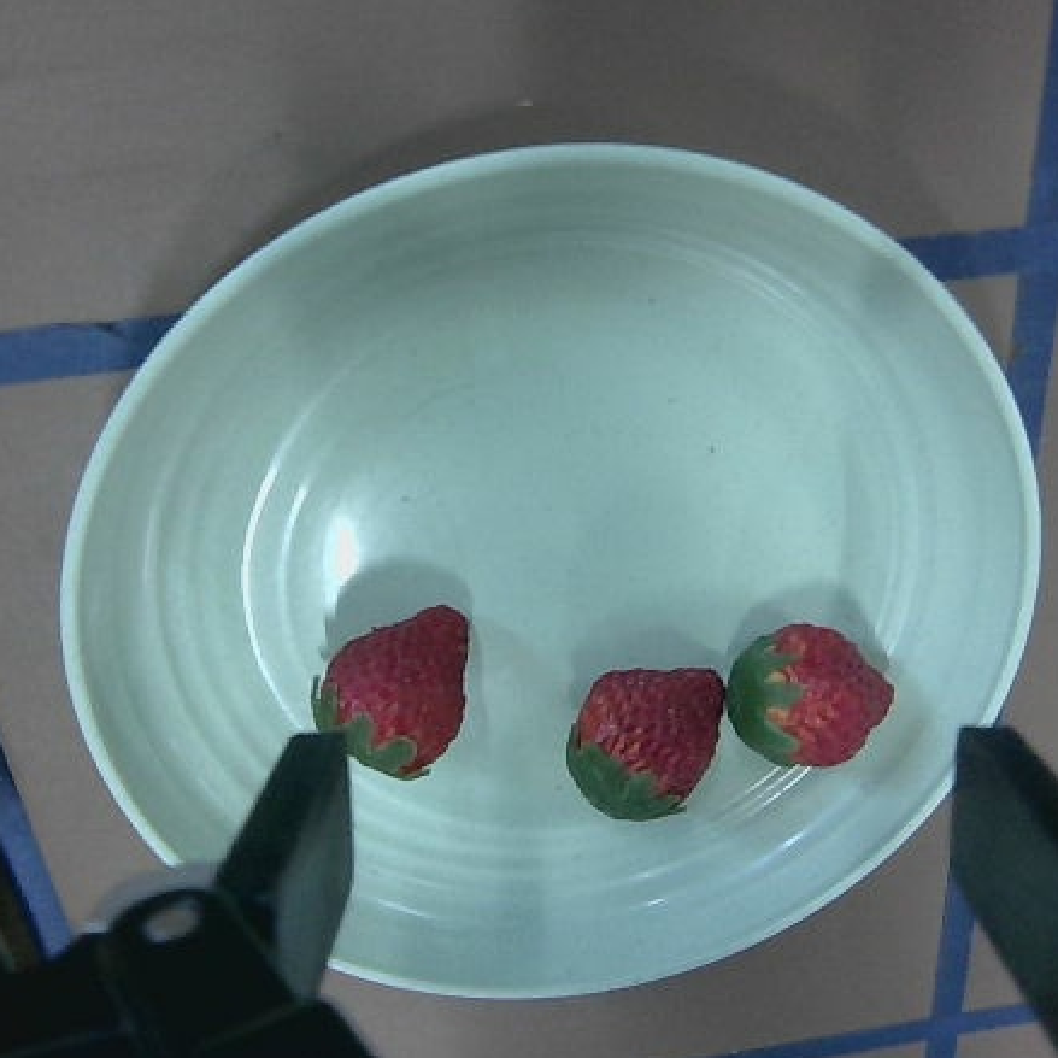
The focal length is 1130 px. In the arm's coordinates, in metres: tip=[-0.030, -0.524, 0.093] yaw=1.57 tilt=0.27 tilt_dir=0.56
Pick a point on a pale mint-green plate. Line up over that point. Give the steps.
Pale mint-green plate: pixel (630, 406)
Where the gripper would land: (573, 501)
Error right in the picture ≈ 0.012 m
Error up in the picture ≈ 0.021 m
Picture right, in the arm's axes = (cos(yaw), sin(yaw)) = (cos(1.57), sin(1.57)) = (0.001, 1.000)
Picture up, in the arm's axes = (-sin(yaw), cos(yaw)) = (-1.000, 0.001)
Move = error right × picture right + error up × picture up = 0.012 × (0.001, 1.000) + 0.021 × (-1.000, 0.001) = (-0.021, 0.012) m
Goal = tip + move = (-0.030, -0.524) + (-0.021, 0.012) = (-0.051, -0.512) m
Length of the move = √((-0.021)² + 0.012²) = 0.024 m
Lined up already (within 0.02 m)? 0.024 ≥ 0.02, so no
